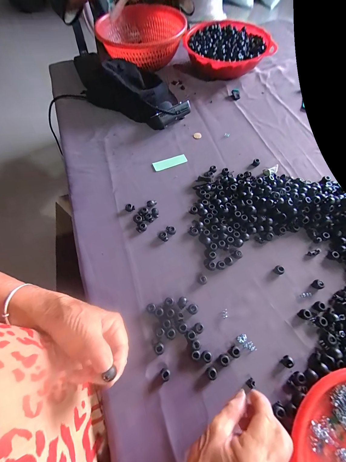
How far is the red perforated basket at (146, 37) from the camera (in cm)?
61.4
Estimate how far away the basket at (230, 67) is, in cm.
59.5
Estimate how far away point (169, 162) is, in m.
0.463
